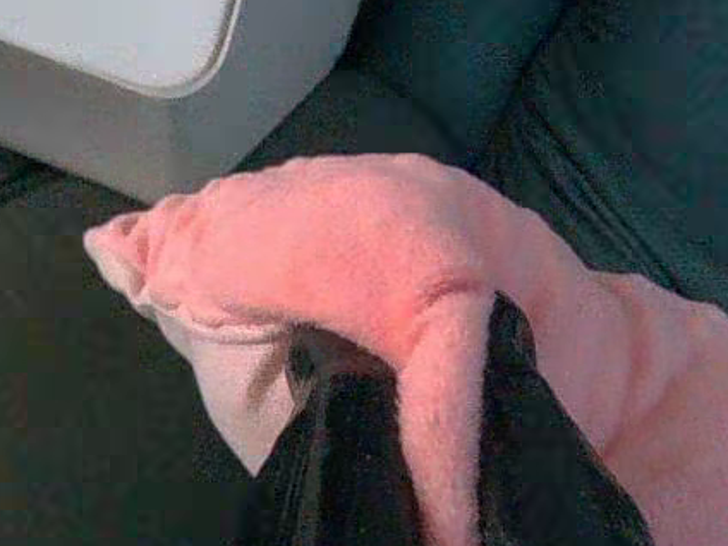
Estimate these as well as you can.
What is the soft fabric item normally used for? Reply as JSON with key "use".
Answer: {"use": "wearing as clothing or covering and wiping things"}
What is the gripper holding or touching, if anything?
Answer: The gripper is touching a soft, fuzzy piece of cloth draped over its dark fingers.
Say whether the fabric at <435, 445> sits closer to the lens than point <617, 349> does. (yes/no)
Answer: yes
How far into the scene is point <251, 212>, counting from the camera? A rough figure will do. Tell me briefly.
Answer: The scene depth at point <251, 212> is 4 inches.
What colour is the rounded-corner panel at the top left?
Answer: White or light grey
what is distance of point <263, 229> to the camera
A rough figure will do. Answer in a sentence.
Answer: From the look of it, point <263, 229> is 4 inches from the camera.
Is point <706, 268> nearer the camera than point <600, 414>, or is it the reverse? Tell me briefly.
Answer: Depth-wise, of point <706, 268> and point <600, 414>, the nearer is point <600, 414>.
